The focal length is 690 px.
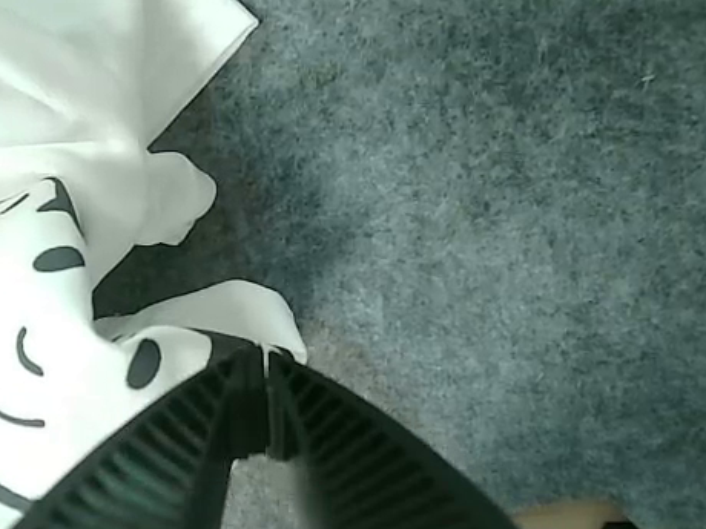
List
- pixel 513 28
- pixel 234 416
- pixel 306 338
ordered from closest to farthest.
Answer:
1. pixel 234 416
2. pixel 513 28
3. pixel 306 338

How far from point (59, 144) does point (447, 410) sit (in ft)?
0.490

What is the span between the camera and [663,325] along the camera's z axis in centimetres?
23.1

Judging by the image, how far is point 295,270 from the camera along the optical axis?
0.766 ft

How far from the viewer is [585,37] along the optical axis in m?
0.215

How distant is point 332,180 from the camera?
22.7 centimetres

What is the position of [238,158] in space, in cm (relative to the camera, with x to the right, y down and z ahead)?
(-3.8, -3.5, 22.8)

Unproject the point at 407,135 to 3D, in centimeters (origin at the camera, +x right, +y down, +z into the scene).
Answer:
(1.7, -4.1, 22.3)

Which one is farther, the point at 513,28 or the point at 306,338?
the point at 306,338

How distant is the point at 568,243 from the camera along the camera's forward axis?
22.7 cm

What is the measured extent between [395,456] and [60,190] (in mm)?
118

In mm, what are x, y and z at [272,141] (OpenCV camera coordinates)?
(-26, -40, 226)

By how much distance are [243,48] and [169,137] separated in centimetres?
3.8

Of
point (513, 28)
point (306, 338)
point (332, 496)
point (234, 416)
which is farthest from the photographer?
point (306, 338)

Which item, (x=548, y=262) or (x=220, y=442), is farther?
(x=548, y=262)

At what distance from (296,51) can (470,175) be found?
0.068 meters

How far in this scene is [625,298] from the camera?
23.0 centimetres

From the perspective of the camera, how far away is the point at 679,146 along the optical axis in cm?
22.0

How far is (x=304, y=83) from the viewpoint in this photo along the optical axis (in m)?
0.222

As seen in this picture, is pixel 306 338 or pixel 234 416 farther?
pixel 306 338

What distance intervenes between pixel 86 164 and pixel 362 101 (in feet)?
0.294

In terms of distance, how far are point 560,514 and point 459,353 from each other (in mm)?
66

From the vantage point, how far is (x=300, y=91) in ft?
0.730
